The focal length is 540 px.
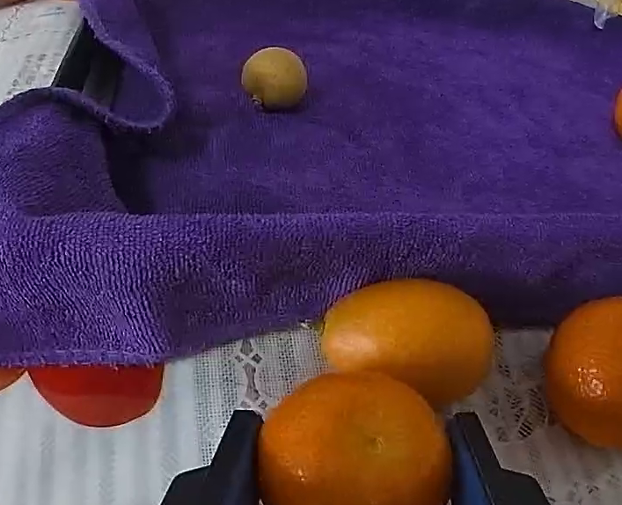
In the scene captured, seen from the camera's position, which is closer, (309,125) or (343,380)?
(343,380)

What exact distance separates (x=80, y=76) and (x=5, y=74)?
0.274 ft

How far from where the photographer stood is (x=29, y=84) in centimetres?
21.1

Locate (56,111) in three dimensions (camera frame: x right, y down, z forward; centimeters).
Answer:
(-7.3, -4.1, 13.9)

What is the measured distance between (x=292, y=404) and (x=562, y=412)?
0.07 m

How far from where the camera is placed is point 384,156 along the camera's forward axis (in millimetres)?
198

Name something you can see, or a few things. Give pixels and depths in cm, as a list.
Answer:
- large round orange (355, 464): 9.3 cm
- oval yellow-orange fruit (408, 339): 12.1 cm

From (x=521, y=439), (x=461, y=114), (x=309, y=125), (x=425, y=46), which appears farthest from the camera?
(x=425, y=46)

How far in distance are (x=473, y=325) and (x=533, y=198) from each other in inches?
3.65

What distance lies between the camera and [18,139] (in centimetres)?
12.8

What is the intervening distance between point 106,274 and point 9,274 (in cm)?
2.6

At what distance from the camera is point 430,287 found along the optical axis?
5.03 inches

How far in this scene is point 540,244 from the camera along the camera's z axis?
0.14 meters

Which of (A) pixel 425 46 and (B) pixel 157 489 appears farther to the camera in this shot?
(A) pixel 425 46

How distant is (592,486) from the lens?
0.12m

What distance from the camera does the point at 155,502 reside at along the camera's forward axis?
111mm

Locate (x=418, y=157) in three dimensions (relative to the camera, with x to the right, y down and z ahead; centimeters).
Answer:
(4.0, -3.6, 20.0)

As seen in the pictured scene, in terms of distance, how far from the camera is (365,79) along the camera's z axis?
0.23 m
